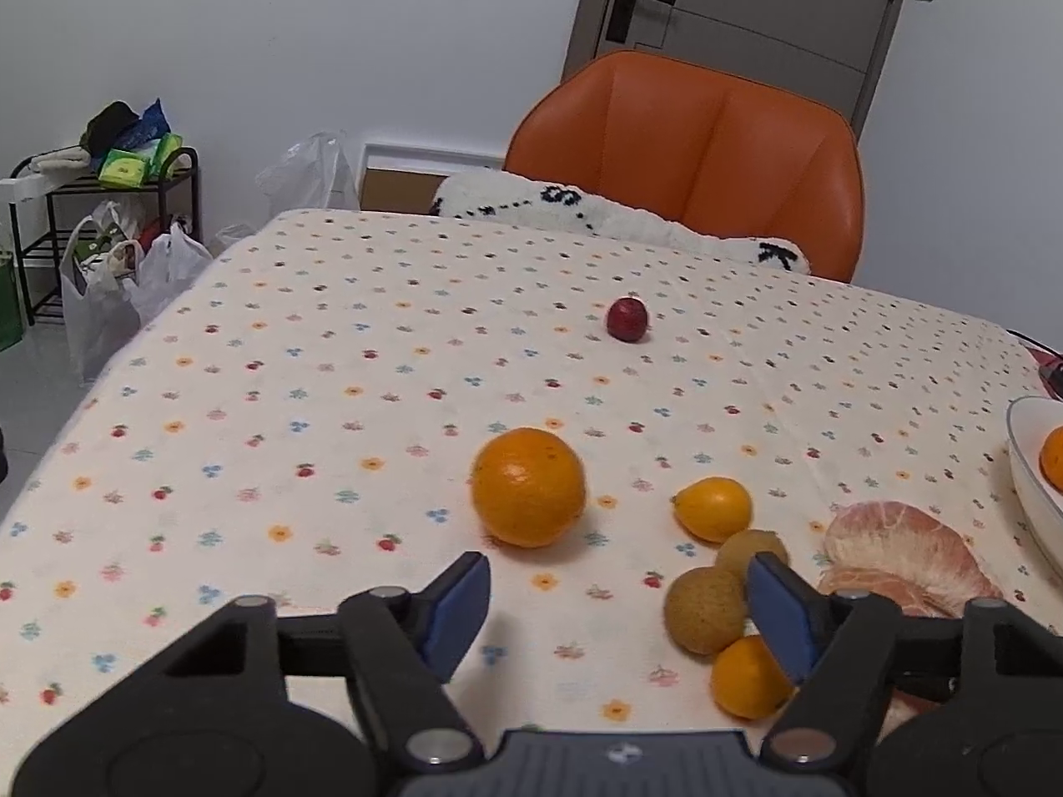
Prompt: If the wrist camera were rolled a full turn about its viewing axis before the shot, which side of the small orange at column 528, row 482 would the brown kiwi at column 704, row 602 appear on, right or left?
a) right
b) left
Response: a

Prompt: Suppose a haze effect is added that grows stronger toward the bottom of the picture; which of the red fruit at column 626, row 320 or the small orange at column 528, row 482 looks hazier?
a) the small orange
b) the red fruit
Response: a

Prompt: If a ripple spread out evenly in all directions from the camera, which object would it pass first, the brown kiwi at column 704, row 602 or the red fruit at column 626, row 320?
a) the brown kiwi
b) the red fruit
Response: a

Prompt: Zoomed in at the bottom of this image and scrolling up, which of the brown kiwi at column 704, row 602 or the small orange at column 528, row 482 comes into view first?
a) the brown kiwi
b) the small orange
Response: a

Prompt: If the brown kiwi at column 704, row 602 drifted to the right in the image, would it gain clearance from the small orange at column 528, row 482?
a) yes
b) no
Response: a

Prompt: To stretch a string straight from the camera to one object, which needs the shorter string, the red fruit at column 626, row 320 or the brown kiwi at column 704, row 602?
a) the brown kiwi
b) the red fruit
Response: a

